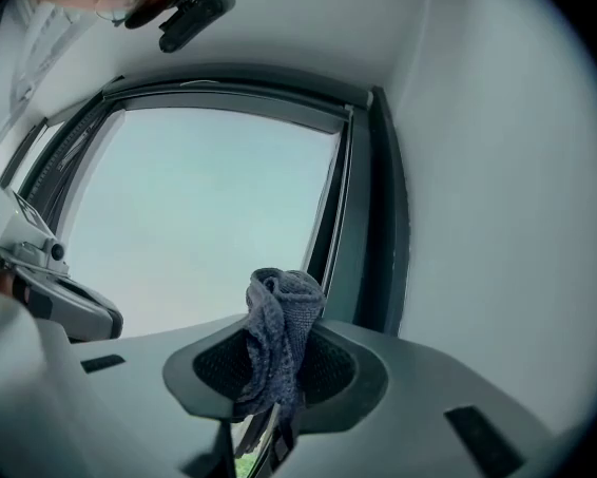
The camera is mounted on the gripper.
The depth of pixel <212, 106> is 0.315 m.
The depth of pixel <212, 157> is 0.309 m.
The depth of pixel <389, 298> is 0.126 m.
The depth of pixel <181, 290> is 0.250 m.
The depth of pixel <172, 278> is 0.251 m.
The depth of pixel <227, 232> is 0.286 m.
